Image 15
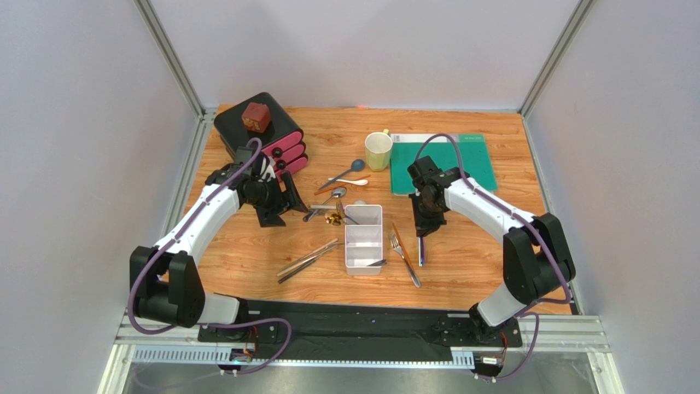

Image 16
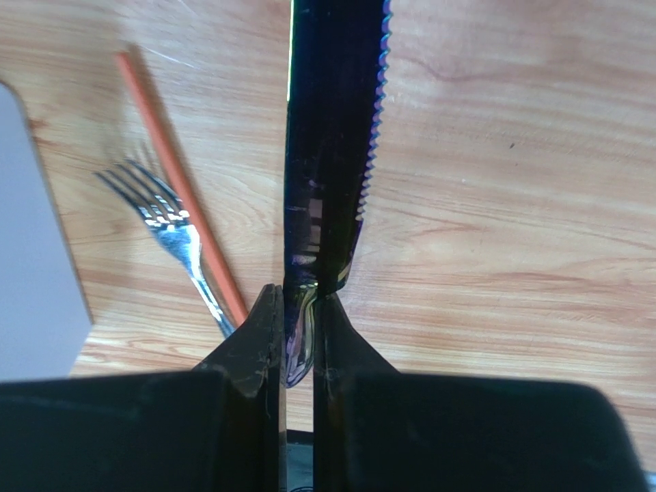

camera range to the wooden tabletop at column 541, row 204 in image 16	0.188 m
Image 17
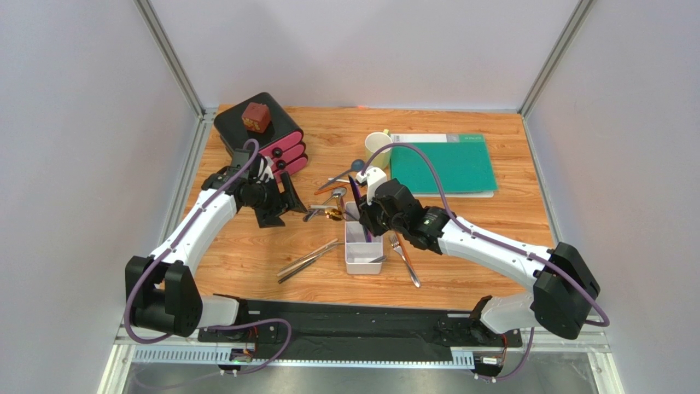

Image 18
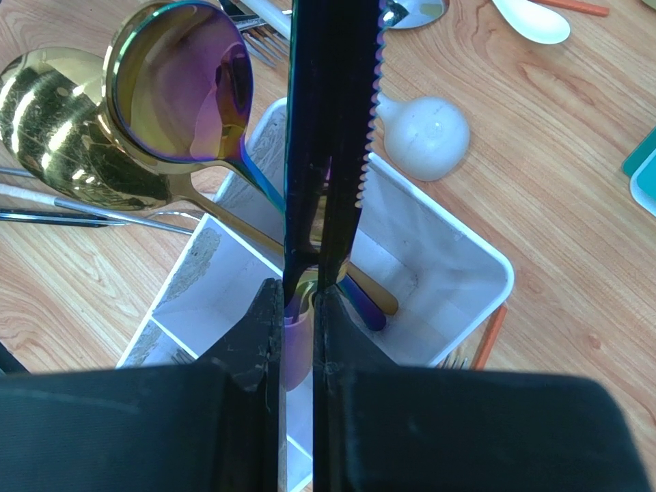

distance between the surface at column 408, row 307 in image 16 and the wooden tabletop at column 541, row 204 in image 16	0.079 m
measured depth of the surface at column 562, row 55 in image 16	0.150 m
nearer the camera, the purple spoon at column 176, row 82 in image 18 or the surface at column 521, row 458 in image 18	The surface at column 521, row 458 in image 18
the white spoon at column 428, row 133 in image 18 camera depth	0.243 m
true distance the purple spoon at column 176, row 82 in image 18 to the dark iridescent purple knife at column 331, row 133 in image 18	0.052 m
